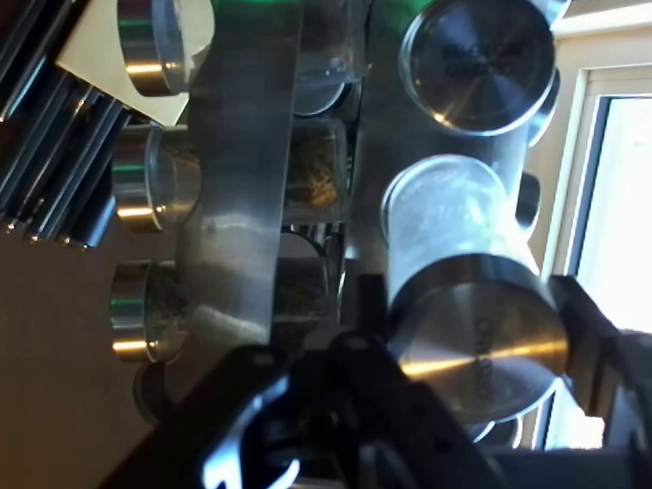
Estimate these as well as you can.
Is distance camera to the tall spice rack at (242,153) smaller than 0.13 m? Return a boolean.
False

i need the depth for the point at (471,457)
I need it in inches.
Roughly 3.3 in.

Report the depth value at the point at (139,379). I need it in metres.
Close to 0.269 m.

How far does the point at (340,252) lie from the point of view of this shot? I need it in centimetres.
That's 26.5 cm.

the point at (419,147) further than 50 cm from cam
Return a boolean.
False

